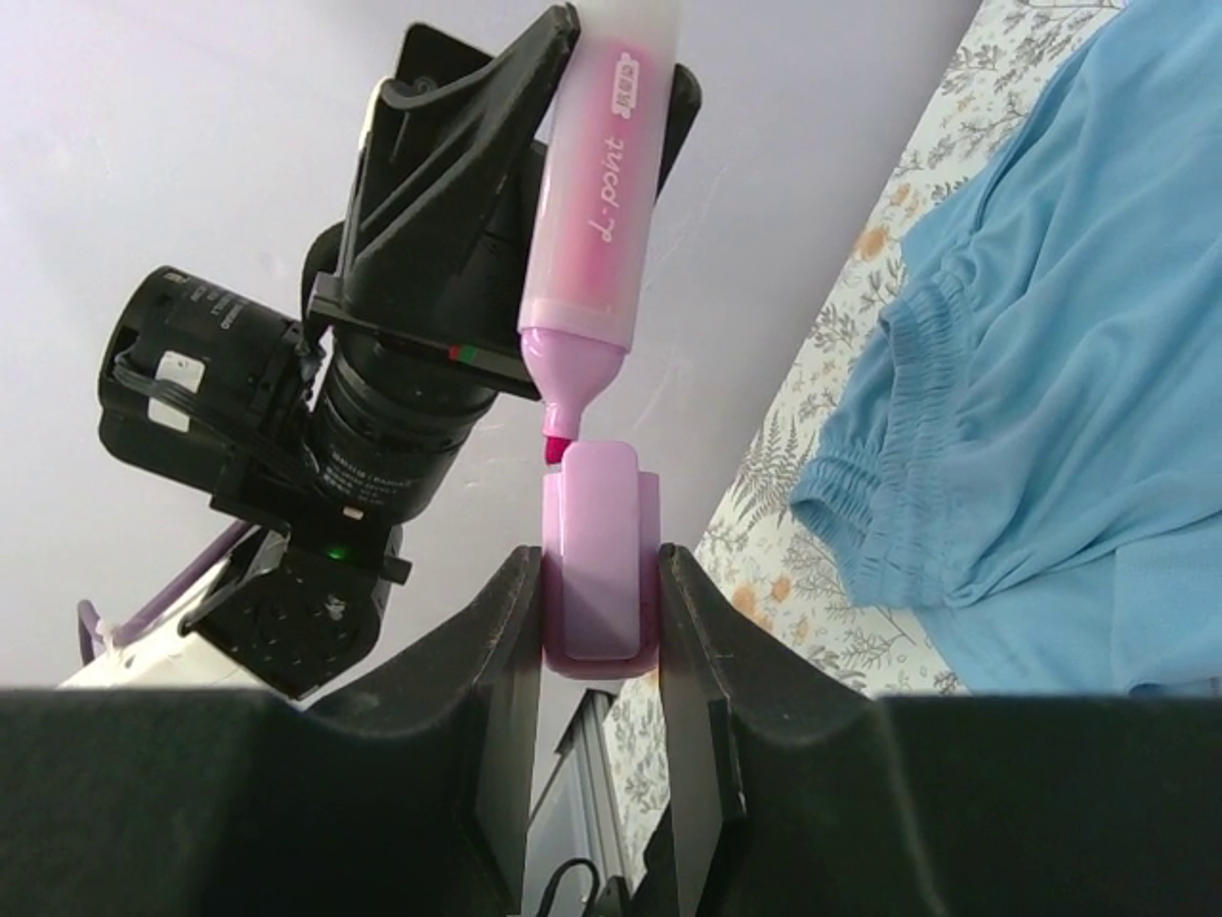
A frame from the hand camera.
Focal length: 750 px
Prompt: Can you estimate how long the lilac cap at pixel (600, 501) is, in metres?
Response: About 0.043 metres

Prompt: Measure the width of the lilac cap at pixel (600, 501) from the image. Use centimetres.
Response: About 2.0 centimetres

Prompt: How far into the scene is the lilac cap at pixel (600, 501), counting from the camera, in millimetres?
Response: About 139 millimetres

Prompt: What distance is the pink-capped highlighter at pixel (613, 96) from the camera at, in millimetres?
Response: About 146 millimetres

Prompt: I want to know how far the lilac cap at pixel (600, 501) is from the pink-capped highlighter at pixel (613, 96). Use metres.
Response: About 0.079 metres

